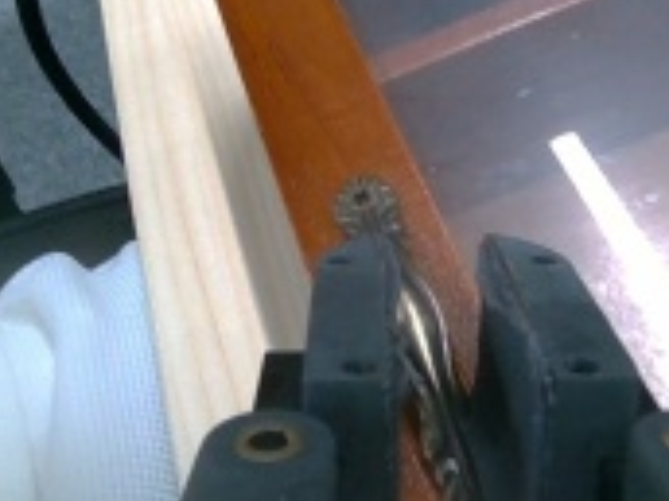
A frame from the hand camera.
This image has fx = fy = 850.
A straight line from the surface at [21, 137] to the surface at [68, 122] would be 7.9 cm long.
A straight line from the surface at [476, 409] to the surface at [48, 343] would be 24.2 cm long.
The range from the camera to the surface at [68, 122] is 133.4 cm.
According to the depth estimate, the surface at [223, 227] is 22.3 cm from the camera.
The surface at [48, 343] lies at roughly 30.5 cm from the camera.
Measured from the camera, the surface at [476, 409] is 9.4 cm away.
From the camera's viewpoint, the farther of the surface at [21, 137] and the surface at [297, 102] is the surface at [21, 137].
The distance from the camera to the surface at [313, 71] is 16.3 cm.
